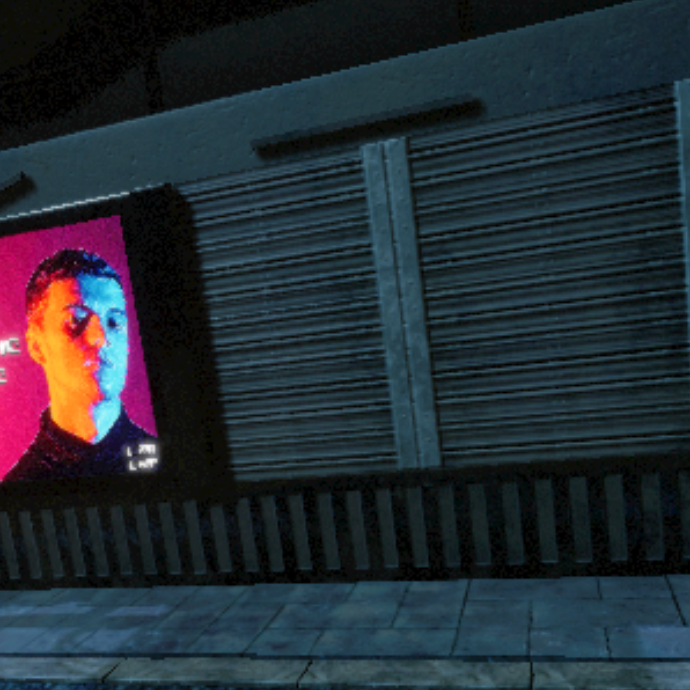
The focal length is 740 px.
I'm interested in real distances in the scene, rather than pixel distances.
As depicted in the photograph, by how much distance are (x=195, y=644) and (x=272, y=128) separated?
347 centimetres

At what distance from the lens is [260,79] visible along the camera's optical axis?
6681 mm

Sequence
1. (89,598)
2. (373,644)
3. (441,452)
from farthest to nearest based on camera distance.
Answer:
(89,598), (441,452), (373,644)

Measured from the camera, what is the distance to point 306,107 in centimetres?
520

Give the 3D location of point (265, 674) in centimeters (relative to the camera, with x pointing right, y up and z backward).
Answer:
(-46, -189, -401)

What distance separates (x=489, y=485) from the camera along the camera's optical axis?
16.3 ft

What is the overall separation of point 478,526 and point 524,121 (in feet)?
8.61

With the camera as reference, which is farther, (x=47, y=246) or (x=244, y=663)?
(x=47, y=246)

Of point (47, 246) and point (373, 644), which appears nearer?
point (373, 644)

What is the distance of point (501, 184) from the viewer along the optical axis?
485 cm

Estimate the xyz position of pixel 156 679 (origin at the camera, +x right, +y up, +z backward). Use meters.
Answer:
(-1.11, -1.97, -4.11)

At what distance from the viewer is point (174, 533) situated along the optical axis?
5.62m

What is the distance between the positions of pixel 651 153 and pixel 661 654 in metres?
2.86

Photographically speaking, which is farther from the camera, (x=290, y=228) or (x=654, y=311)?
(x=290, y=228)

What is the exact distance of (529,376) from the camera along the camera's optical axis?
4867 mm

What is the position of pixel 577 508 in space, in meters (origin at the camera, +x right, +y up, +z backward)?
(1.53, -1.10, -4.84)

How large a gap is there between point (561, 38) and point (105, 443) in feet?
14.0

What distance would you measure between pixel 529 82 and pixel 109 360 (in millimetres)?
3526

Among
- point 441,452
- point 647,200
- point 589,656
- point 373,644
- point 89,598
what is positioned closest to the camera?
point 589,656

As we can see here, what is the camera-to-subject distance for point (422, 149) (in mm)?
4962

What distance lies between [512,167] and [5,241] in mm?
3861

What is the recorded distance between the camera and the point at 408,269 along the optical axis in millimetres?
5030

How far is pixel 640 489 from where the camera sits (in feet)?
15.5
